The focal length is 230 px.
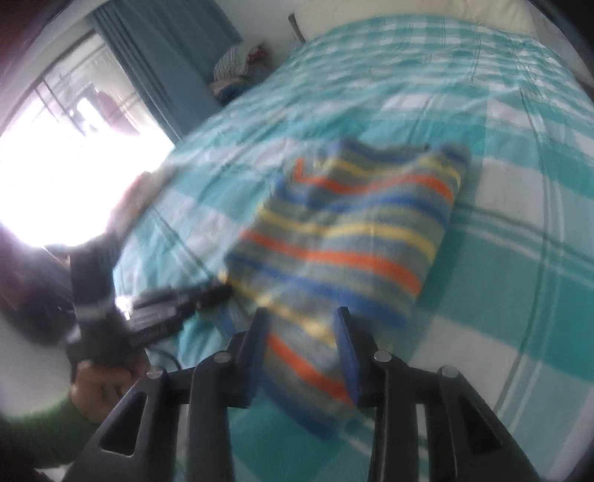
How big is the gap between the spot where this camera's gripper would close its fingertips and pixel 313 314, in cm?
1.0

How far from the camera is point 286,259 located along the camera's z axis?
0.578 ft

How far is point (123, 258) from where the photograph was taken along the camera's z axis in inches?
14.62

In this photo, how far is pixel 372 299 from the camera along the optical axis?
0.12 meters

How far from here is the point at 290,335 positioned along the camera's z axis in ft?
0.43

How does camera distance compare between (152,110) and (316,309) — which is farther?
(152,110)

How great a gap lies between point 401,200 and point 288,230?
0.10 meters

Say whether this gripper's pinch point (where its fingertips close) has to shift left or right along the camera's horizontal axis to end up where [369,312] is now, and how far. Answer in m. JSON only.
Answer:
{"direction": "right", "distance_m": 0.038}

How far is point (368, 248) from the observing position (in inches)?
5.23

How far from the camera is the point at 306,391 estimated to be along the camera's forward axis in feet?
0.35

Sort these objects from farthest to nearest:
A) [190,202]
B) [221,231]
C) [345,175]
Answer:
[190,202], [221,231], [345,175]

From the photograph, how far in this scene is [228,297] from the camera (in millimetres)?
183

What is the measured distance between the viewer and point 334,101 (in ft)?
1.09

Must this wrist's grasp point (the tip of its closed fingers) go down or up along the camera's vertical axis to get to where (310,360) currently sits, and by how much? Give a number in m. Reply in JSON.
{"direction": "down", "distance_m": 0.025}

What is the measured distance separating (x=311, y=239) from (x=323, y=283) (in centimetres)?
4.4

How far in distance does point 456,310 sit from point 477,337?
2.2cm

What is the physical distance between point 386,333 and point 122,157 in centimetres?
305.8

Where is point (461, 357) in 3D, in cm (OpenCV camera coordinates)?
(8.9, 5.8, 8.9)

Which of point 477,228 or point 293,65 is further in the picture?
point 293,65

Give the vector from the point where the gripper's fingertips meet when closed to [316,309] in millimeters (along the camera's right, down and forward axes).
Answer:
(11, -1, 4)

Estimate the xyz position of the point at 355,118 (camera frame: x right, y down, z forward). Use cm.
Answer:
(8.3, -18.4, 27.1)

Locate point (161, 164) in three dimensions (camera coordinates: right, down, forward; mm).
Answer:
(-494, -313, 684)

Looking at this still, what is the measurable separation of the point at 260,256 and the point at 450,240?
0.483ft

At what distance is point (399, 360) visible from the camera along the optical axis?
0.07m

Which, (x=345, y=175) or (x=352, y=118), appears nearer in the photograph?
(x=345, y=175)

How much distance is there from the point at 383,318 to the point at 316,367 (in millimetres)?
45

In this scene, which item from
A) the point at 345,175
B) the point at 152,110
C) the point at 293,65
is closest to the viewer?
the point at 345,175
